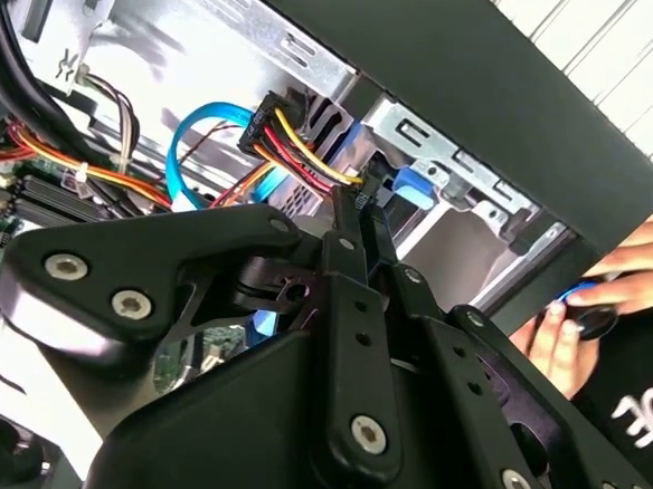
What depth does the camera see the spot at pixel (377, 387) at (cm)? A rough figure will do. 7
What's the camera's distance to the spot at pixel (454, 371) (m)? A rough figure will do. 0.09
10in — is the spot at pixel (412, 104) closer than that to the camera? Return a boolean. True
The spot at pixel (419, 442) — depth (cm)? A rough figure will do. 8
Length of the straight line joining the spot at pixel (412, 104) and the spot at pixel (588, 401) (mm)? 661
